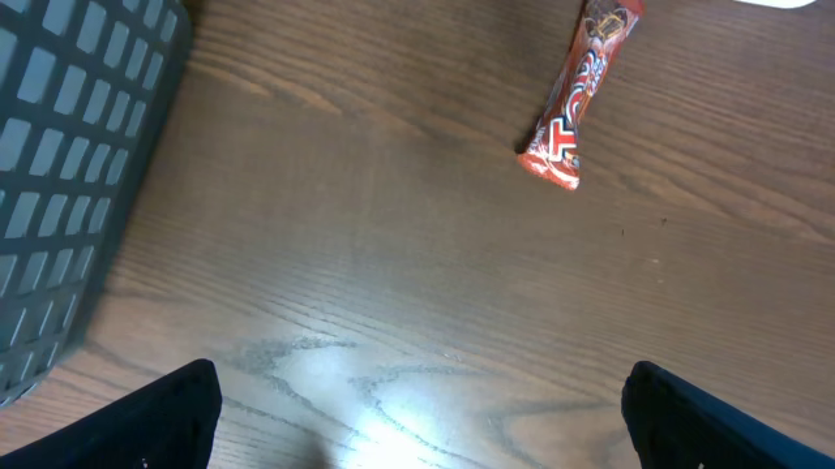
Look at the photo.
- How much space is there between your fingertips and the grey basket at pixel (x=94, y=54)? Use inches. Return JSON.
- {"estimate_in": 10.6}
